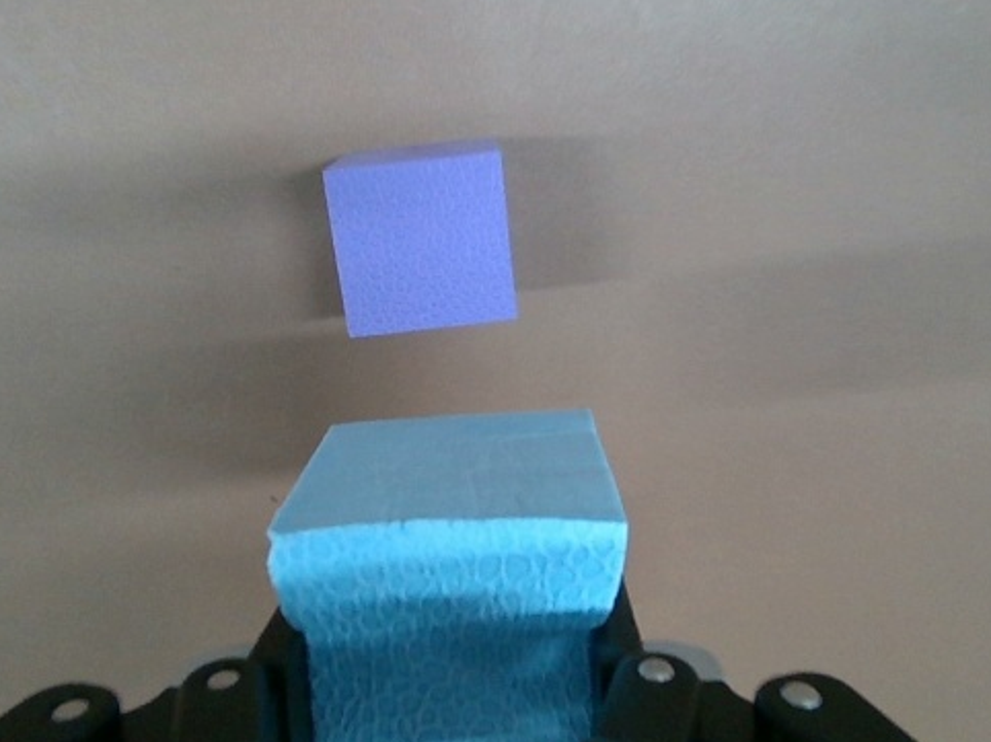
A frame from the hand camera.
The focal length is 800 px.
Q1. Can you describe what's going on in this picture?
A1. A black gripper at the bottom of the view is holding a light blue, textured block. Beyond it, a purple-blue block sits on a plain greyish-beige surface, with soft shadows around it.

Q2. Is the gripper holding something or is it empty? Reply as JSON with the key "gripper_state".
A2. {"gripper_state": "holding something"}

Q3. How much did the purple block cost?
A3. Can't tell from the photo.

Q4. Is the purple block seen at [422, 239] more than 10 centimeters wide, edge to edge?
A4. no

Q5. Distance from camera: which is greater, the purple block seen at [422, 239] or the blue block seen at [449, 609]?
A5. The purple block, I'd say.

